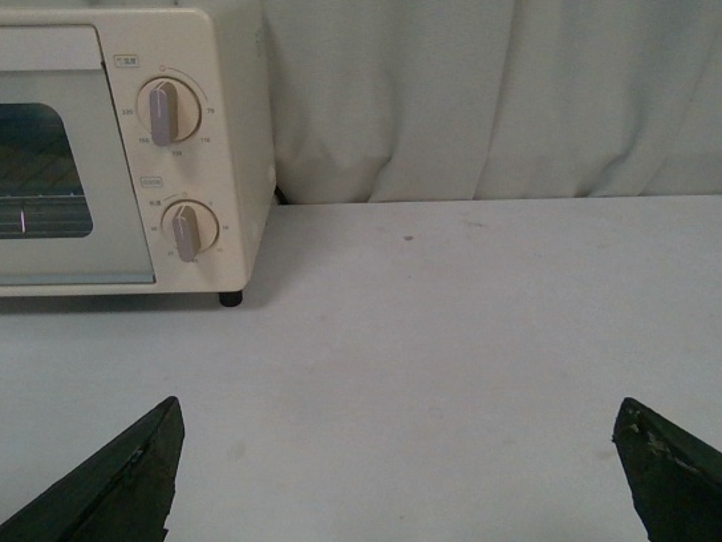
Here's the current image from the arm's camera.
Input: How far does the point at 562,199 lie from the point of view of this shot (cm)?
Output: 57 cm
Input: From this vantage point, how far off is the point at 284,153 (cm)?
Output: 53 cm
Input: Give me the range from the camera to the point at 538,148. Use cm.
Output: 53 cm
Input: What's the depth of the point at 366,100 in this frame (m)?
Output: 0.50 m
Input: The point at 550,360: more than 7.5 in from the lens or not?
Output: Yes
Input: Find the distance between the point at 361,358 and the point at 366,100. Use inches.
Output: 10 in
